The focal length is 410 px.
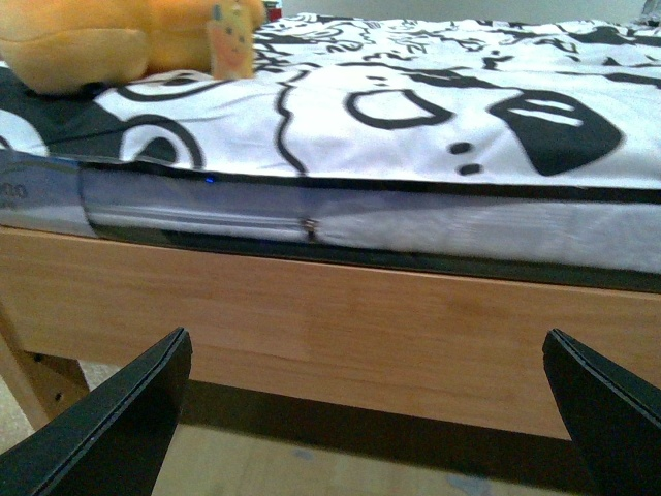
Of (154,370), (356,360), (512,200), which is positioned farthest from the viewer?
(356,360)

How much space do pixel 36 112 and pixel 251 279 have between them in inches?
8.34

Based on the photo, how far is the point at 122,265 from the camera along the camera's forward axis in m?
0.347

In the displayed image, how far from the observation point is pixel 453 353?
0.327m

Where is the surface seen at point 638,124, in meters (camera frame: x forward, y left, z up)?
(0.249, -0.189, 0.079)

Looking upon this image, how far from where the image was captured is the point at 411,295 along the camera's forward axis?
1.010ft

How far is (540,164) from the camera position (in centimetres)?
24.4

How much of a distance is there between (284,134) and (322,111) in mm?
33

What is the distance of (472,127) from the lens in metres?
0.257

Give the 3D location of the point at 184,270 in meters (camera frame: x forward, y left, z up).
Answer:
(0.337, 0.120, -0.014)

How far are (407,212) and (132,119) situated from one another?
0.215 metres

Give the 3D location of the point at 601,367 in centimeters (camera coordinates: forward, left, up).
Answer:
(8.1, -5.4, -2.3)

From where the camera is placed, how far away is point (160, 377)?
3.20 inches

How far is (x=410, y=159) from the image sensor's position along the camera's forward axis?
10.28 inches

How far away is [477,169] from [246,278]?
0.190 m

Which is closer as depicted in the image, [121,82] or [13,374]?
[121,82]

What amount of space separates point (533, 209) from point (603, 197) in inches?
1.52

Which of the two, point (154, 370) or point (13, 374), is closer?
point (154, 370)

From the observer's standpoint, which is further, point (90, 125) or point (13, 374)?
point (13, 374)

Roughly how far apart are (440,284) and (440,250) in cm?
2.6

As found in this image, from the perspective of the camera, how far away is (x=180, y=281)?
1.129 feet

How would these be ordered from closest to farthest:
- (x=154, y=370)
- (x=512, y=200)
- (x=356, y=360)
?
(x=154, y=370) < (x=512, y=200) < (x=356, y=360)

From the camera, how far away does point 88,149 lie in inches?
11.80
